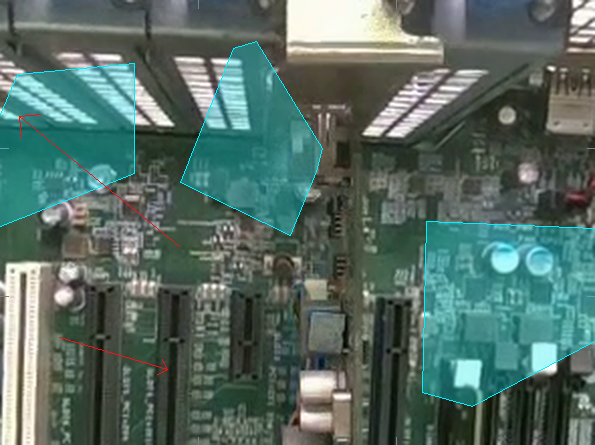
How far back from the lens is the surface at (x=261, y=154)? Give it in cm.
22.8
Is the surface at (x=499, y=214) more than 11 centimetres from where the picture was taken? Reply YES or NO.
YES
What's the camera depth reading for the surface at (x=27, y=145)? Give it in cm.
22.5
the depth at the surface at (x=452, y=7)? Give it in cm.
12.0
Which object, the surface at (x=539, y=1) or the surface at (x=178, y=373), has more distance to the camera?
surface at (x=178, y=373)
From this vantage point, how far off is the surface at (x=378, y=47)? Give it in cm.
12.1
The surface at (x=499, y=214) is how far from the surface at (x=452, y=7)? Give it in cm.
11.9
